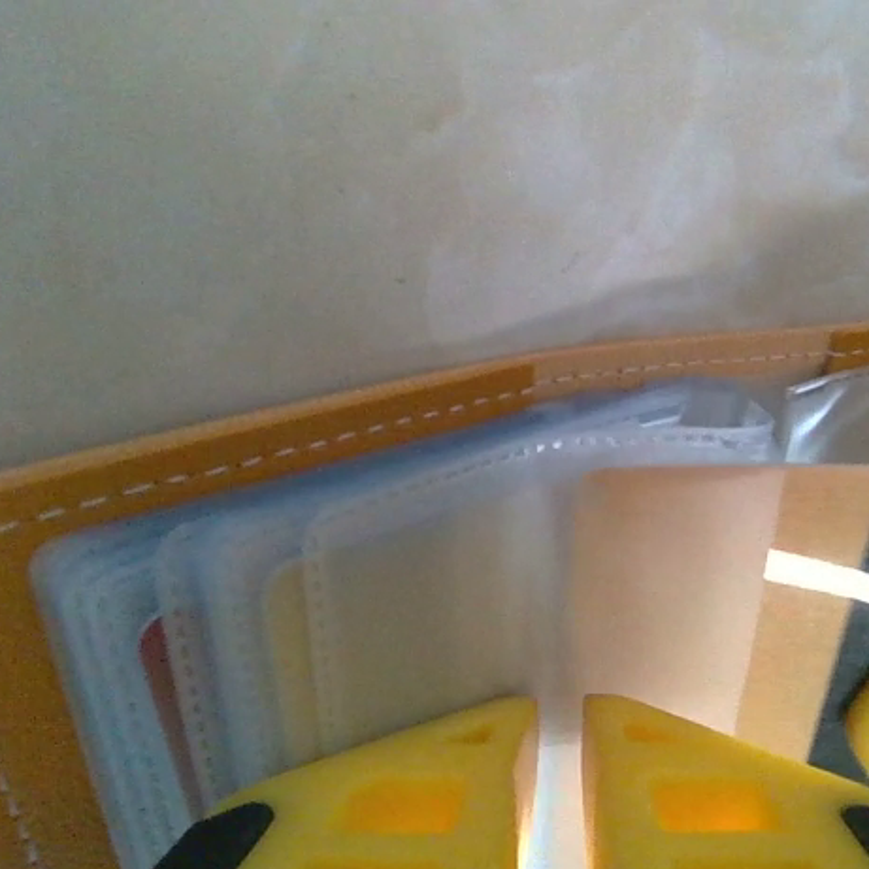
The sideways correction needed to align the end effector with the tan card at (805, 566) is 0.03 metres right.
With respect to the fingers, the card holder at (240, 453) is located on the left.
